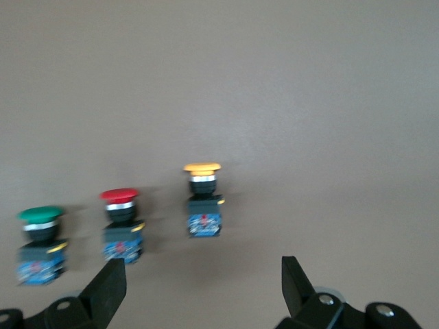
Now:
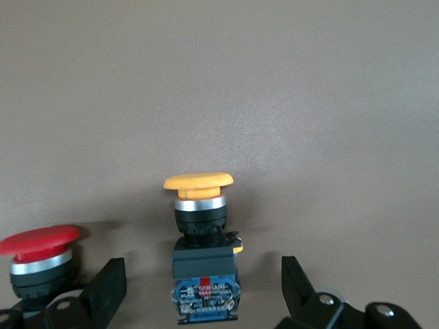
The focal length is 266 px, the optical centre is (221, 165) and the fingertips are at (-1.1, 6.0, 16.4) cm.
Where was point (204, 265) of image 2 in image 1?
[204, 208]
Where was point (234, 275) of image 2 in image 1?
[219, 214]
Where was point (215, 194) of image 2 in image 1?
[210, 173]
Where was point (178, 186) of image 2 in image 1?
[191, 169]
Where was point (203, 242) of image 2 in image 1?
[203, 197]
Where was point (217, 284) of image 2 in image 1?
[210, 218]
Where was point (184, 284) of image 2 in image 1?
[193, 217]
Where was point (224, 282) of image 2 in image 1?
[213, 217]
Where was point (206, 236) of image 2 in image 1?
[205, 194]
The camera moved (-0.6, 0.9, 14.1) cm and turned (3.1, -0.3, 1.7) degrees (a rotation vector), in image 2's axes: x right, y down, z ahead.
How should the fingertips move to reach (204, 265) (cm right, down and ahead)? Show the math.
Same point in image 1: (204, 208)
Lens distortion: small
With the camera's turn undone = (204, 208) rotated by (-3.1, 0.3, -1.7) degrees = (207, 223)
Shift in y = 223 - 265 = -42 px
Pixels from centre = 223 - 165 = 58 px
Depth = (focal length · move down - pixels from centre · move ahead) / shift = (266 · 0.9 - 58 · 14.1) / (-42) = (239.4 - 817.8) / (-42) = -578.4 / (-42) = 13.8 cm
Right of the camera = (x - centre x) · depth / focal length = (204 - 221) · 13.8 / 266 = -0.9 cm
Down from the camera = (y - centre y) · depth / focal length = (265 - 165) · 13.8 / 266 = 5.2 cm
Offset = (right, down, depth) - fingertips = (-0.9, 5.2, 13.8) - (-1.1, 6.0, 16.4) = (0.2, -0.8, -2.6) cm
Between the fingers? maybe
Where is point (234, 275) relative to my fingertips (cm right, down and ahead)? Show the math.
Same point in image 1: (219, 214)
Lens distortion: small
With the camera's turn undone = (219, 214) rotated by (-3.1, 0.3, -1.7) degrees = (222, 229)
Shift in y = 229 - 275 = -46 px
Pixels from centre = 229 - 165 = 64 px
Depth = (focal length · move down - pixels from centre · move ahead) / shift = (266 · 0.9 - 64 · 14.1) / (-46) = (239.4 - 902.4) / (-46) = -663 / (-46) = 14.4 cm
Right of the camera = (x - centre x) · depth / focal length = (234 - 221) · 14.4 / 266 = 0.7 cm
Down from the camera = (y - centre y) · depth / focal length = (275 - 165) · 14.4 / 266 = 6.0 cm
Offset = (right, down, depth) - fingertips = (0.7, 6.0, 14.4) - (-1.1, 6.0, 16.4) = (1.8, 0.0, -2.0) cm
Between the fingers? yes
